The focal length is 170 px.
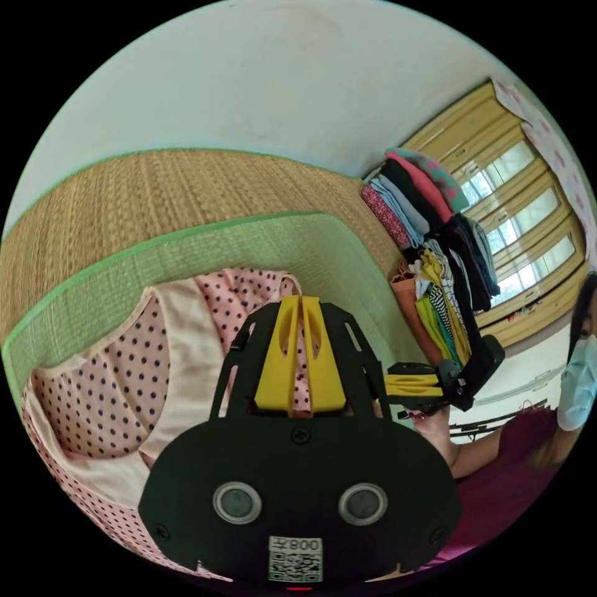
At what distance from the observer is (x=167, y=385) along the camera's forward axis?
0.168 metres

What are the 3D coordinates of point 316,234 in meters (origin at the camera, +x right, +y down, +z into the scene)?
(0.041, -0.192, 0.455)

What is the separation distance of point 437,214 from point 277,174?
0.751 meters

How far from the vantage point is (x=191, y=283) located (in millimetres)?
224

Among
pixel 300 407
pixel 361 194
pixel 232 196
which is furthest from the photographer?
pixel 361 194

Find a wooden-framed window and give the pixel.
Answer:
(522,205)

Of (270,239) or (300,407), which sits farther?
(270,239)

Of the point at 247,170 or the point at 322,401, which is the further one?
the point at 247,170

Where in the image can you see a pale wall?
[280, 81]

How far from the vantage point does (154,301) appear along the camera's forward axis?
190 millimetres

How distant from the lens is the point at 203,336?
0.705 ft

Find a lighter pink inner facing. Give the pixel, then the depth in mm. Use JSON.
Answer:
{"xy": [186, 348], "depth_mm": 197}

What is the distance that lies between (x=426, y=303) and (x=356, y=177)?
950 mm

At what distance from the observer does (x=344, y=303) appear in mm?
418

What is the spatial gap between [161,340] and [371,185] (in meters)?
1.013

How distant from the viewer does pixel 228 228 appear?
0.308 meters

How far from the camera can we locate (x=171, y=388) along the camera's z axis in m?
0.166

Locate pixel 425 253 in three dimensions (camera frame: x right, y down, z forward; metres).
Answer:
(0.535, -0.221, 0.626)

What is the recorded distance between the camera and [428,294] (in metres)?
0.487

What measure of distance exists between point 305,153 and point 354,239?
1.500 feet
